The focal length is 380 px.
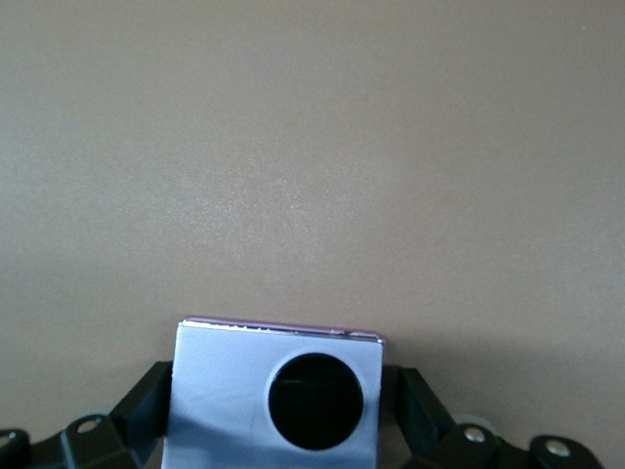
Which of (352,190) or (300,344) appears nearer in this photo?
(300,344)

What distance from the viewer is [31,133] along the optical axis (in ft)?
0.54

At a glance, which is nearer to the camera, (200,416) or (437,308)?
(200,416)

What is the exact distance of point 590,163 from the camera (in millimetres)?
153

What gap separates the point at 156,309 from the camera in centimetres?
15.3

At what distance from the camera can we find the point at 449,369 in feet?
0.47

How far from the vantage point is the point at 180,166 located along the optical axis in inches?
6.32

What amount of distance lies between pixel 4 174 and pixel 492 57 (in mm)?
218

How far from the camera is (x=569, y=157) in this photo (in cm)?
15.4

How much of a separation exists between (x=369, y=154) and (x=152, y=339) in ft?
0.38

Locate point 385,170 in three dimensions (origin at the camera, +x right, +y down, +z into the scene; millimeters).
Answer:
(29, -27, 156)

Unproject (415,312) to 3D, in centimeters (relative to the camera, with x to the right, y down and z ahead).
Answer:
(3.9, 3.0, 14.8)

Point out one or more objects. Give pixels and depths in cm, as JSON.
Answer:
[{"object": "lavender phone", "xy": [278, 390], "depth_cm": 12.4}]

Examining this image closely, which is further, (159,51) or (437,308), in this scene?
(159,51)

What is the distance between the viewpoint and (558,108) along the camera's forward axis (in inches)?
6.18

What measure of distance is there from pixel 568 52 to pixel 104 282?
219 millimetres

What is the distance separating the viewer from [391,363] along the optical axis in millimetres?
146

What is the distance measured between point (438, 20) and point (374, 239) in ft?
0.34
